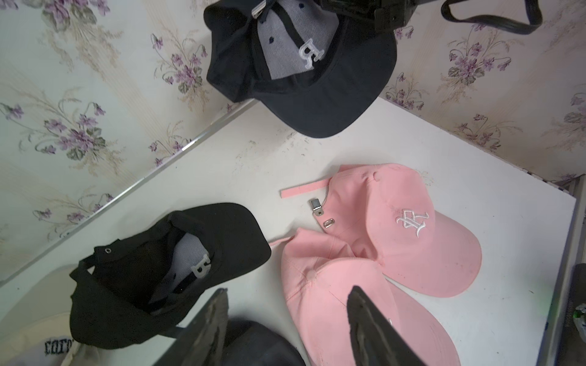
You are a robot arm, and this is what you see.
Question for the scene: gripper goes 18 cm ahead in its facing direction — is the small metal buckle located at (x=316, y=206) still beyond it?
Yes.
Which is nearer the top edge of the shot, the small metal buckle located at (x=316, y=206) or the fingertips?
The small metal buckle located at (x=316, y=206).
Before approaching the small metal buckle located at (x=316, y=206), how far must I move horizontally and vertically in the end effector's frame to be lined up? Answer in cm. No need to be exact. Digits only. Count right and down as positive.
[5, 14]
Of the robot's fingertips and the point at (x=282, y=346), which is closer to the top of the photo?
The robot's fingertips.
